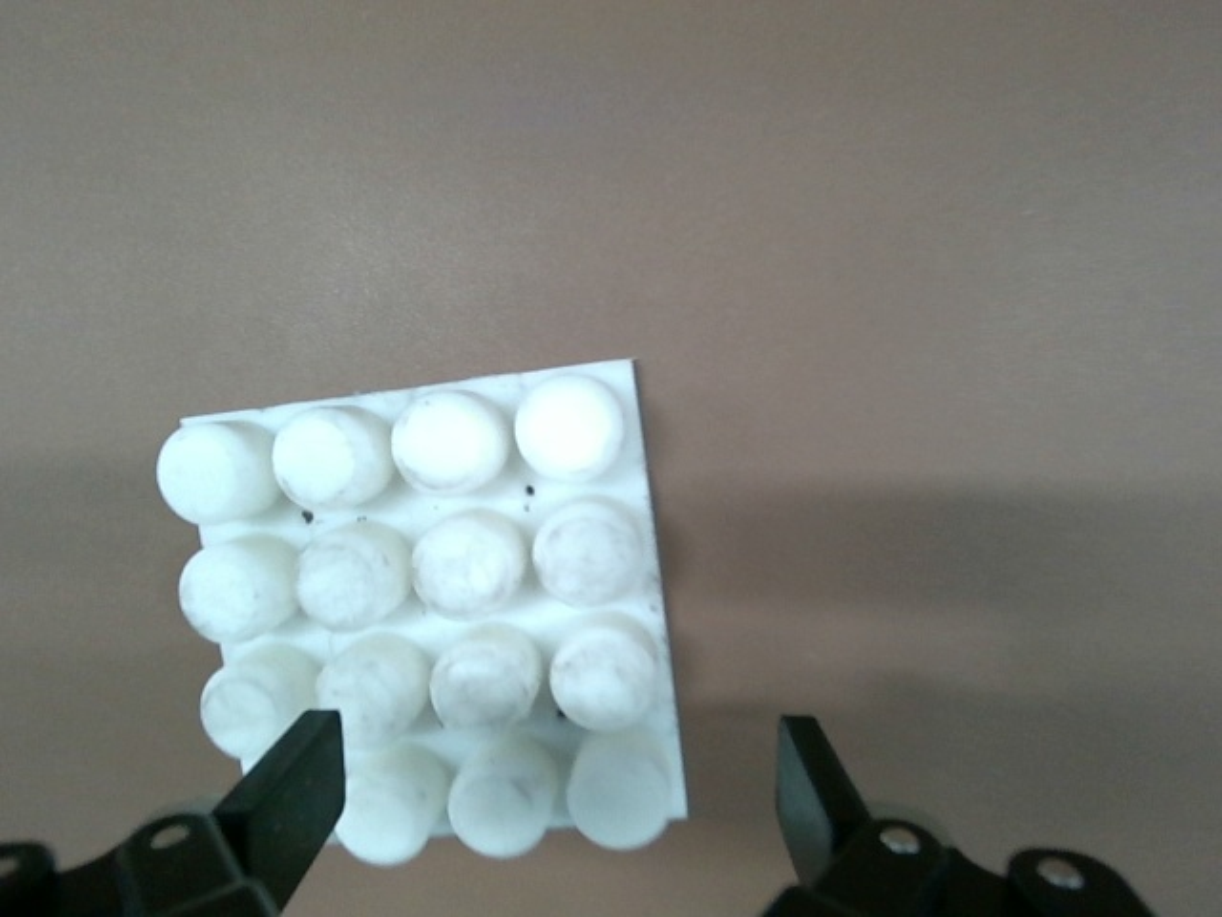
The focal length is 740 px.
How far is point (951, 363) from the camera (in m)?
0.194
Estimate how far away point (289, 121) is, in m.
0.204
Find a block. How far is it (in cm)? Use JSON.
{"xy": [426, 562], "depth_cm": 18.9}
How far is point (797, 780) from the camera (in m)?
0.130
